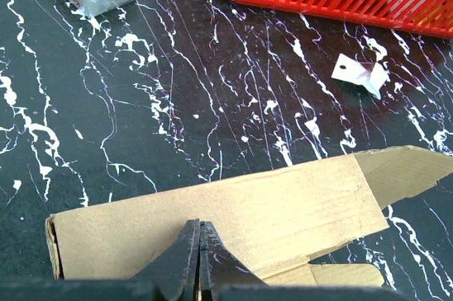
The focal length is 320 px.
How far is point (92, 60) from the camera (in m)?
0.29
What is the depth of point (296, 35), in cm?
38.0
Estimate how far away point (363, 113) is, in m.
0.35
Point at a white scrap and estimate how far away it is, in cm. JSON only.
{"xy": [349, 71], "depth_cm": 37.5}
